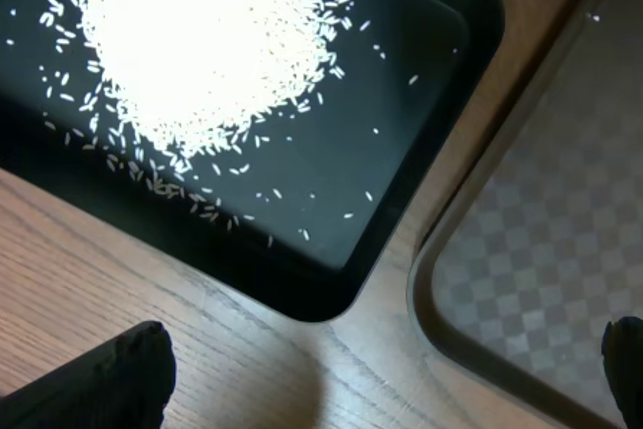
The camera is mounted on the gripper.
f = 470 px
The black tray @ [430, 6] lies roughly 19.9 cm from the fingertips.
